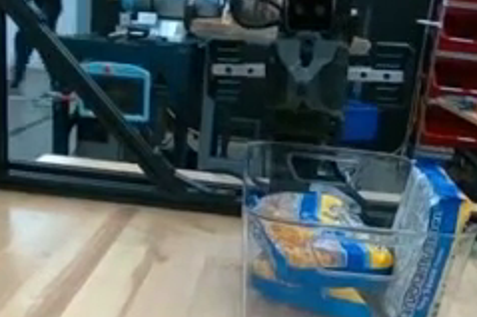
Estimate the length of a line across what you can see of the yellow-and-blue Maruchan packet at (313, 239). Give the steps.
Actual span ≈ 7.8 cm
Opposite edges: (258, 239), (372, 239)
Span in the image = 372 − 258 = 114 px
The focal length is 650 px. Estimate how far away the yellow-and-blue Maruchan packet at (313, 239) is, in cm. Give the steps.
Distance = focal length × actual span ÷ span in the image = 650 × 7.8 ÷ 114 = 44.5 cm
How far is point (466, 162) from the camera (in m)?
3.117
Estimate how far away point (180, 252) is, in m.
0.634
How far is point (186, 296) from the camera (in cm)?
54.4
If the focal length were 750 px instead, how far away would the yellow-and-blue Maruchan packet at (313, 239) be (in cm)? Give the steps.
Distance = focal length × actual span ÷ span in the image = 750 × 7.8 ÷ 114 = 51.3 cm
